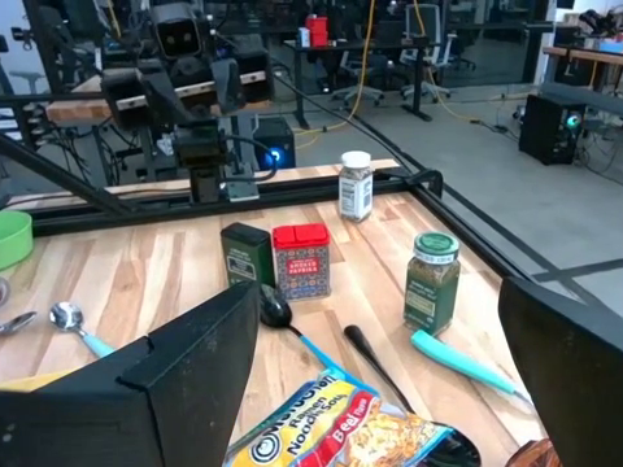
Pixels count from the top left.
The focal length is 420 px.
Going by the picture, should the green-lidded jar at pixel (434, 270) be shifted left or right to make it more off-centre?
Right.
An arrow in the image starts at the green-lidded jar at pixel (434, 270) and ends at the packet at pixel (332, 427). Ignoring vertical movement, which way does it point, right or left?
Left.
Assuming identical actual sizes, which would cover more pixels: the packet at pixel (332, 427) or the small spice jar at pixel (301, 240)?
The packet.
